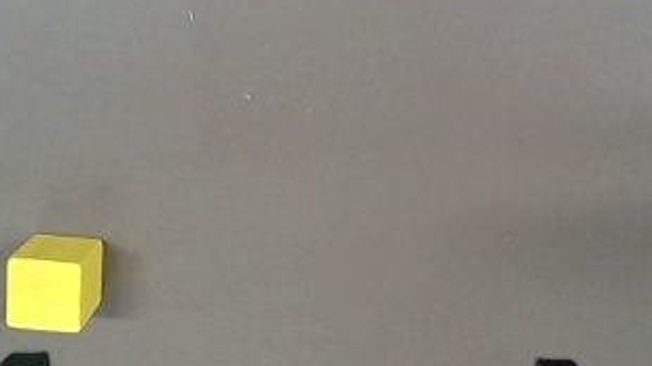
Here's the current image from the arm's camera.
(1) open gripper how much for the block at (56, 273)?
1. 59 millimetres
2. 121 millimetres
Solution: 1
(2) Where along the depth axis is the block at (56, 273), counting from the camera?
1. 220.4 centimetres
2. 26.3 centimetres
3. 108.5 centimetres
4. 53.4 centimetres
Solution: 4
